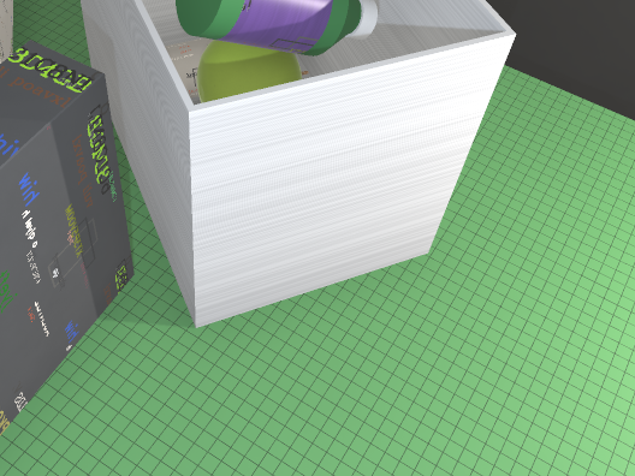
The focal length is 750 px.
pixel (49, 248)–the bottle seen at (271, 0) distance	7.9 in.
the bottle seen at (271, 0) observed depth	17.8 in.
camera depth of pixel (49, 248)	17.2 in.
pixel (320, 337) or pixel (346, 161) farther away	Pixel (320, 337).
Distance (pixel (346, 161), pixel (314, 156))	1.1 in.
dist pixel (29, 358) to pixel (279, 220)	7.3 in.
